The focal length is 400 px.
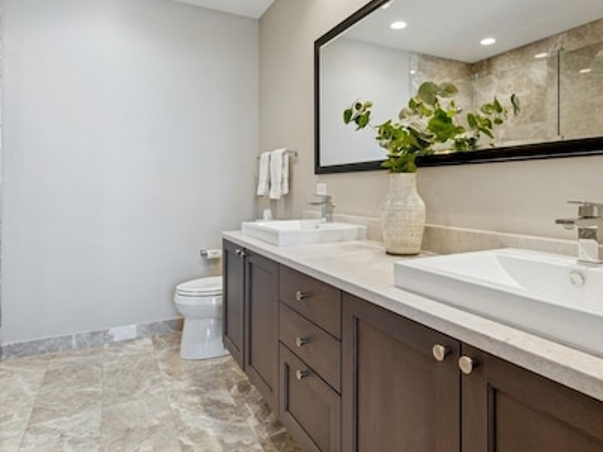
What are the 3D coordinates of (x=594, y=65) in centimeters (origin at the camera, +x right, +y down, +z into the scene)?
(80, -44, 104)

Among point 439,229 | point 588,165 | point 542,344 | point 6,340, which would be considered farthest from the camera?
point 6,340

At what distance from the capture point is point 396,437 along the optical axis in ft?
3.26

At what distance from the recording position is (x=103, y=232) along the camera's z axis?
284cm

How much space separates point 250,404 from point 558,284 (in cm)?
161

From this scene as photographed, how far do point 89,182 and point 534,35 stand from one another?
2.71 m

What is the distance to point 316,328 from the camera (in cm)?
133

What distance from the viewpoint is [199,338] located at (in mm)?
2649

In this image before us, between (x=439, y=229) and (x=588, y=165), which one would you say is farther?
(x=439, y=229)

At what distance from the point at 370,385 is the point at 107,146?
2491 mm

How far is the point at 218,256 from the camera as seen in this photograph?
313cm

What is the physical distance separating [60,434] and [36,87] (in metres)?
2.05

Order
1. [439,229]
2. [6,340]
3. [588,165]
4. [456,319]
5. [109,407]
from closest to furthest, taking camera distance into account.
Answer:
1. [456,319]
2. [588,165]
3. [439,229]
4. [109,407]
5. [6,340]

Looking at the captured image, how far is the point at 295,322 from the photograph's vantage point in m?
1.47

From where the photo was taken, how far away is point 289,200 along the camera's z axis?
9.34 feet

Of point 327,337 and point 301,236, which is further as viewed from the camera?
point 301,236

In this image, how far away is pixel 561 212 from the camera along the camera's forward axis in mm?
1148

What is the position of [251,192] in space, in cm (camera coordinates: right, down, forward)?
(-40, -29, 330)

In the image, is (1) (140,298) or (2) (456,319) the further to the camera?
(1) (140,298)

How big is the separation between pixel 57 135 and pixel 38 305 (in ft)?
3.66

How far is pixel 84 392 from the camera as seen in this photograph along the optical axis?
7.43 feet

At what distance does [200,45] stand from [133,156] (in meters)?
1.00

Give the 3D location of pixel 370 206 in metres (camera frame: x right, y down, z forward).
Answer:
(0.35, -0.11, 2.00)
